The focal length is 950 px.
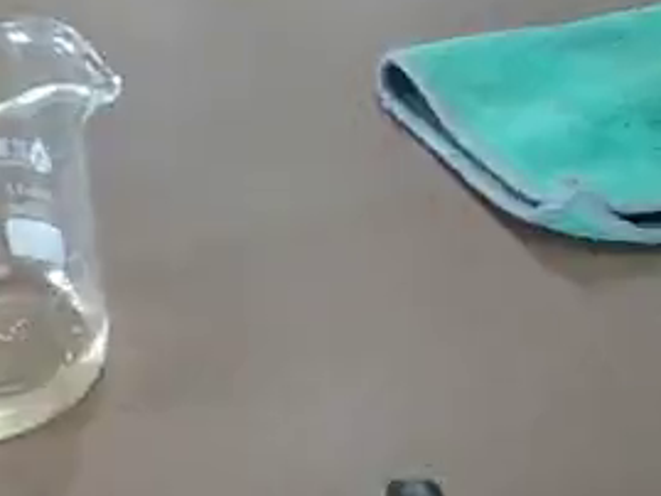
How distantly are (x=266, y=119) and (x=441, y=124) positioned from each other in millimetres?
59

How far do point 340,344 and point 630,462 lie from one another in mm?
62

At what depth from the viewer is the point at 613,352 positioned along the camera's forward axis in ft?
0.72

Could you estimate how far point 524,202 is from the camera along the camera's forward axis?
0.859 ft

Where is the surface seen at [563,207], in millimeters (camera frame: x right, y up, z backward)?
(57, 11, -250)

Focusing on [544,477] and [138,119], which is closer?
[544,477]

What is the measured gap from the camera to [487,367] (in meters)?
0.21

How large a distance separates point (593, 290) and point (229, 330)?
0.09 m

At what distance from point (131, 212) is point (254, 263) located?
4.4 cm

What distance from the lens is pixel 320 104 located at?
1.074ft

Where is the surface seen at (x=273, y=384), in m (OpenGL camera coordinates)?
(-0.012, -0.029, -0.207)

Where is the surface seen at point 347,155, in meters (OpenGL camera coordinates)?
(0.005, 0.028, -0.295)

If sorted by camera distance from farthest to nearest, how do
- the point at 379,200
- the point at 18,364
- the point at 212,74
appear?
the point at 212,74, the point at 379,200, the point at 18,364

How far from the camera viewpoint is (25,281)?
188mm

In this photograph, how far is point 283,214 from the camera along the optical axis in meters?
0.27

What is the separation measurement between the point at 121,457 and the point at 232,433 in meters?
0.02

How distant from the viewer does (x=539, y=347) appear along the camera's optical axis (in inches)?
8.63

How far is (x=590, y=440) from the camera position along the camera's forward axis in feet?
0.64

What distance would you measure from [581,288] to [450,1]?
21.2 centimetres

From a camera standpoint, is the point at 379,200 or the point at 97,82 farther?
the point at 379,200

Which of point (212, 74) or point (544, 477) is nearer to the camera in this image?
point (544, 477)

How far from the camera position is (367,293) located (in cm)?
23.5

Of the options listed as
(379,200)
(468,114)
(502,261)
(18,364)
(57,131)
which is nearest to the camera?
(57,131)
